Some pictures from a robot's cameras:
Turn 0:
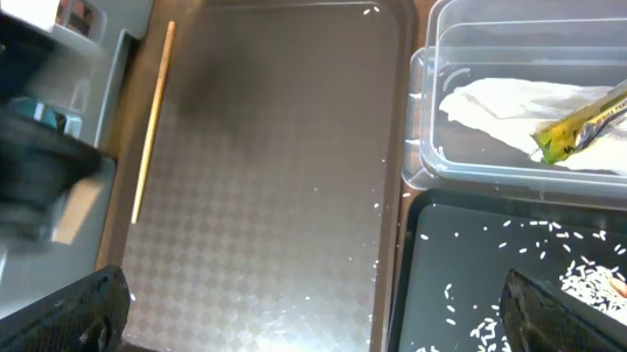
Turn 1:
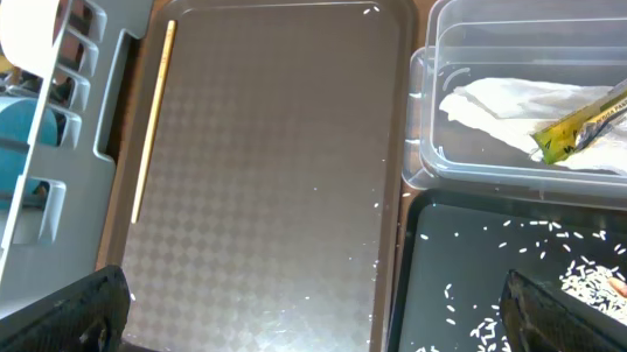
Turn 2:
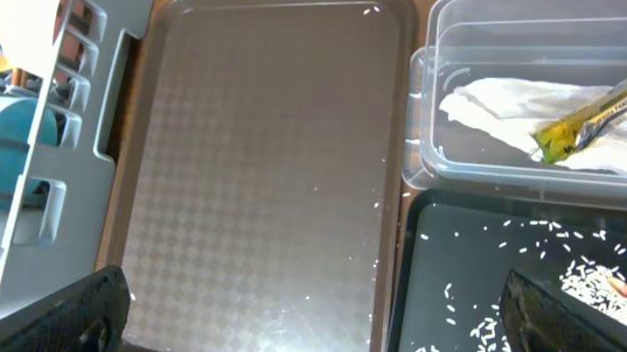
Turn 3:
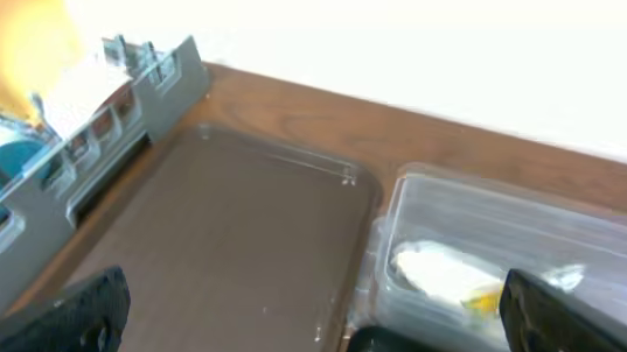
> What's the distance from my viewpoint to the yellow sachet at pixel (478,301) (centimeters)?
36.3
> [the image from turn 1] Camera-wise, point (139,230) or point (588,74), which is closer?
point (588,74)
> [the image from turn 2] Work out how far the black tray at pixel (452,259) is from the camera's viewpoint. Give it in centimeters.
33.6
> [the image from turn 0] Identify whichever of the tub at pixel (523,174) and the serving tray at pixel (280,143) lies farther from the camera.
serving tray
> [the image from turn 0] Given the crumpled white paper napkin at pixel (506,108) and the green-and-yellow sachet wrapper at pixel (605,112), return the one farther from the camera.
crumpled white paper napkin
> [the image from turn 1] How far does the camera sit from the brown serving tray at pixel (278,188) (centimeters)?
38.3
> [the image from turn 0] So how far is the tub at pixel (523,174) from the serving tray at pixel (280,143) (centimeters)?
22.4
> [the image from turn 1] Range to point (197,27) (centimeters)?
43.7
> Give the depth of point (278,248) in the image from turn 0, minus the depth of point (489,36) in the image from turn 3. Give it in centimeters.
-10.7
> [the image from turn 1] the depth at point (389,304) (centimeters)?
33.9
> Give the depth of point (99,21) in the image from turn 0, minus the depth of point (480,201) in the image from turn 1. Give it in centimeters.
5.8
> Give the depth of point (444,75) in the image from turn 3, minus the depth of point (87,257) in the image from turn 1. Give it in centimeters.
12.7
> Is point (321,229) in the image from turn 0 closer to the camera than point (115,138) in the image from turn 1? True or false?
true
